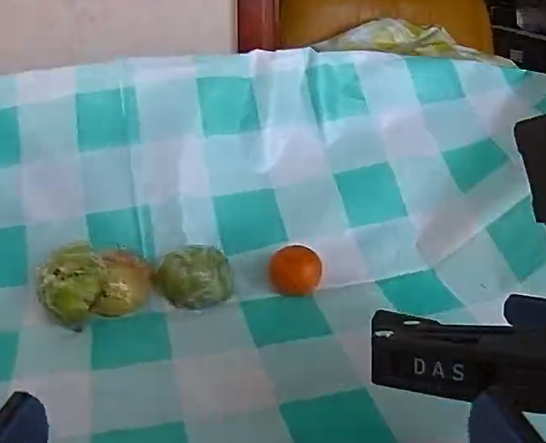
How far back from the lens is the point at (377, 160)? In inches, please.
About 19.1 inches.

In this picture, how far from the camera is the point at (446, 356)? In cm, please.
About 17.4 centimeters.

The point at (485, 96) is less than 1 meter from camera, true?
Yes.

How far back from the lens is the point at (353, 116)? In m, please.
Roughly 0.501 meters.

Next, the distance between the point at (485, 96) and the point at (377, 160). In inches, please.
I get 6.1 inches.

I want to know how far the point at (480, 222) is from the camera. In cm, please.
It's about 42.0 centimeters away.

